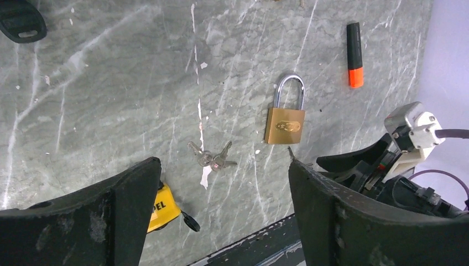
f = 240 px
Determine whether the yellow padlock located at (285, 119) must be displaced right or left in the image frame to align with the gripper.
left
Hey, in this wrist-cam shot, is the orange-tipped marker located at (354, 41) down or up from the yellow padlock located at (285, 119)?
up
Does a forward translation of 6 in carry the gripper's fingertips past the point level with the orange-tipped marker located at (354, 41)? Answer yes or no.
no
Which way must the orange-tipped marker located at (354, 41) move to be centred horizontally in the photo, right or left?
left
